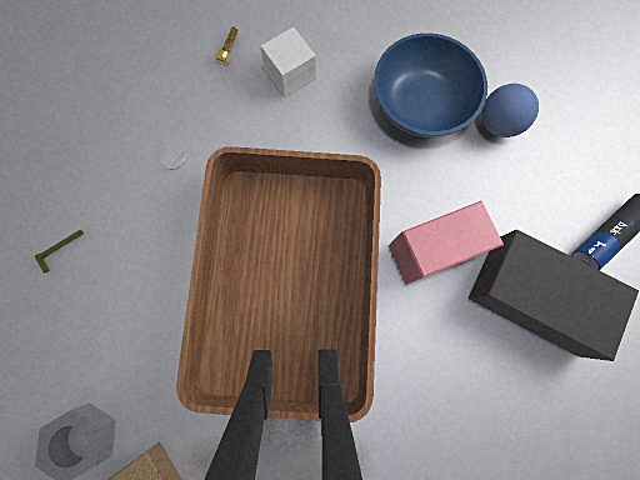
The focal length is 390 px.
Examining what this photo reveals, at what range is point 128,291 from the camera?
28.9 cm

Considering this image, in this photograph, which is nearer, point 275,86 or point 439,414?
point 439,414

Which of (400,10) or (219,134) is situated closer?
(219,134)

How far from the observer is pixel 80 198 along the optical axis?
30.3 centimetres

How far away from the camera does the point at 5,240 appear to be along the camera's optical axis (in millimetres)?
295

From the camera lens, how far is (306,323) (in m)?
0.283

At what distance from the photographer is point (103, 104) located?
0.320 m

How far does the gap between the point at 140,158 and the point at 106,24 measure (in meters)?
0.130

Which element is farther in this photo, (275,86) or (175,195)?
(275,86)

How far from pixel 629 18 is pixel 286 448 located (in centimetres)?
45.8

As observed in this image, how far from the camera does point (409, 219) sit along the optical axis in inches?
11.94

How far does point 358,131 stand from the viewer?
0.318 meters

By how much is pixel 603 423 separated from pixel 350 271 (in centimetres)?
20.7

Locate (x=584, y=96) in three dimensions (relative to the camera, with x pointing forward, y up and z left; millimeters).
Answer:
(328, 121, -223)

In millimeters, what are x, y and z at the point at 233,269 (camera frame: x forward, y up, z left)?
(290, -22, 65)

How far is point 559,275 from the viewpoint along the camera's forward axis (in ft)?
0.853

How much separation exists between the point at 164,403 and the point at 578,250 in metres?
0.318
